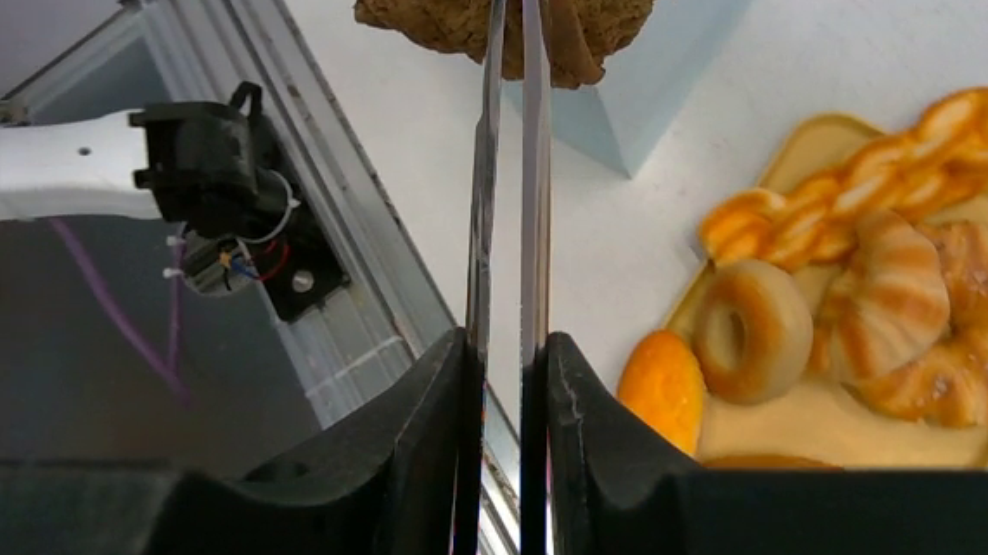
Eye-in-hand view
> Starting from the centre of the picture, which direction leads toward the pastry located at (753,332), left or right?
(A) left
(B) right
B
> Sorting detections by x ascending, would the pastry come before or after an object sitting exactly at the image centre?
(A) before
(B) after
B
